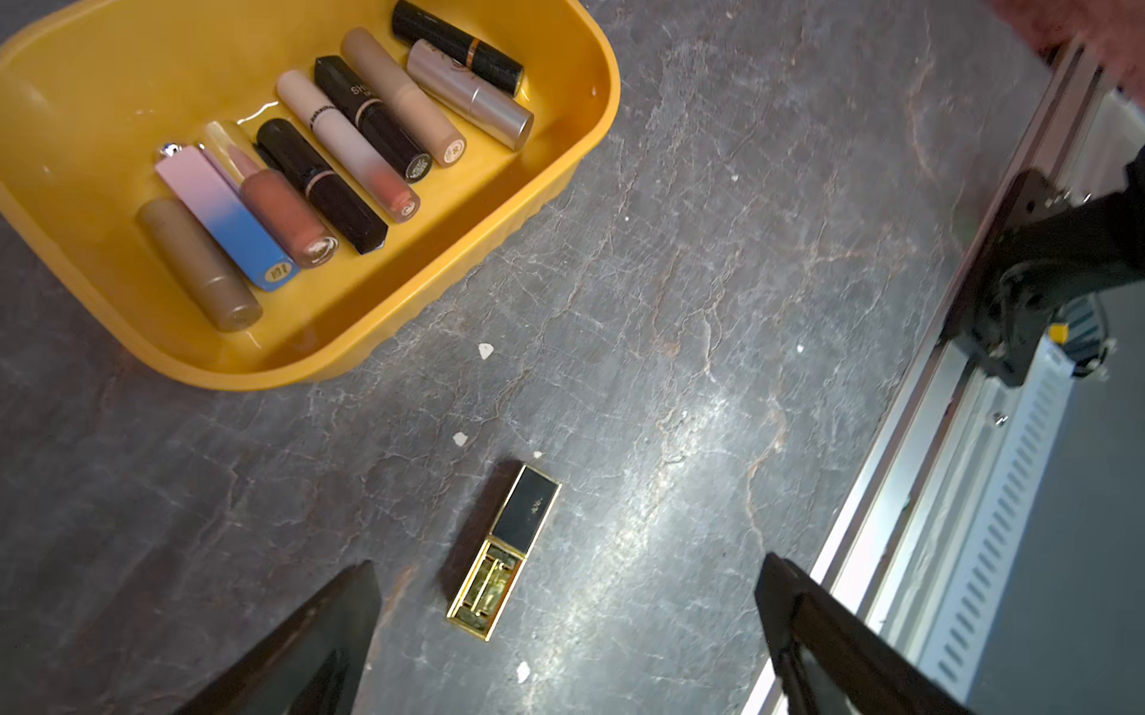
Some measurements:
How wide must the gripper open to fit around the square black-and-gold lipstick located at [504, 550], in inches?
Around 0.9in
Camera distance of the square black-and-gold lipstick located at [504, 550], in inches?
Around 7.7in
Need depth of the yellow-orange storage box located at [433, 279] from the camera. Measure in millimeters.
Around 168mm
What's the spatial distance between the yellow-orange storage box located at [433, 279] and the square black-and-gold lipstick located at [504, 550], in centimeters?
Around 12.5cm
